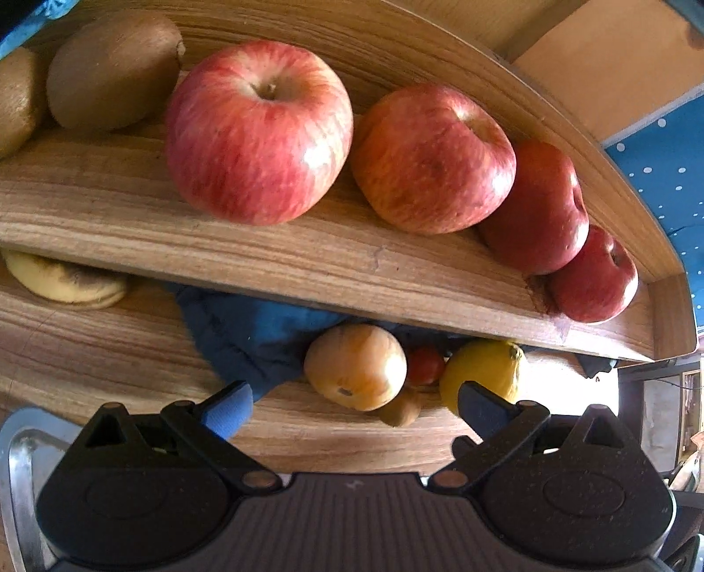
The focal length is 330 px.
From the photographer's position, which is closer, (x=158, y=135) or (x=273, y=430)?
(x=158, y=135)

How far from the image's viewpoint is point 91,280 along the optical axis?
0.124 metres

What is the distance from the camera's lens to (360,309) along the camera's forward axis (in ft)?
0.438

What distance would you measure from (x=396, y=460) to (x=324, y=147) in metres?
0.185

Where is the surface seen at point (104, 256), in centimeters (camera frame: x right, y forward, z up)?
(-9.2, 9.4, 1.8)

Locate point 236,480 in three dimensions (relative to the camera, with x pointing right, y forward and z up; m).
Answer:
(-0.026, 0.061, -0.038)

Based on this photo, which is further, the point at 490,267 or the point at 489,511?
the point at 490,267

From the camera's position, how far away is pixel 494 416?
0.338ft

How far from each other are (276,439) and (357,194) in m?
0.135

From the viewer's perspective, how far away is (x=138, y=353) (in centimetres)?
14.7

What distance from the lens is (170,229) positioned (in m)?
0.106

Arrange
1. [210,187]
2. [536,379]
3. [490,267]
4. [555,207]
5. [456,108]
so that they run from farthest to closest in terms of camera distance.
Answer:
[536,379] → [490,267] → [555,207] → [456,108] → [210,187]

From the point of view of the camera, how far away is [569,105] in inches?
5.18

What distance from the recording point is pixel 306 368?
16.4 centimetres

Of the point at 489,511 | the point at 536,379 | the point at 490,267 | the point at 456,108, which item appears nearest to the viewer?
the point at 489,511

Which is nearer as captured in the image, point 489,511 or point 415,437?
point 489,511

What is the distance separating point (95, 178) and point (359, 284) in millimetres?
121

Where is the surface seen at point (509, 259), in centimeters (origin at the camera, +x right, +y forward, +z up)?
(8.4, 16.1, 2.4)

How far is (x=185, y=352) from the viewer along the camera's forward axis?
15.8 cm

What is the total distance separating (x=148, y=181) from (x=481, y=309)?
0.165m

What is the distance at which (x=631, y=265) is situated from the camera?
151mm

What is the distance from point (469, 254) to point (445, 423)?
0.122 m

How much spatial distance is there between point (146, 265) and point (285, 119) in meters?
0.071
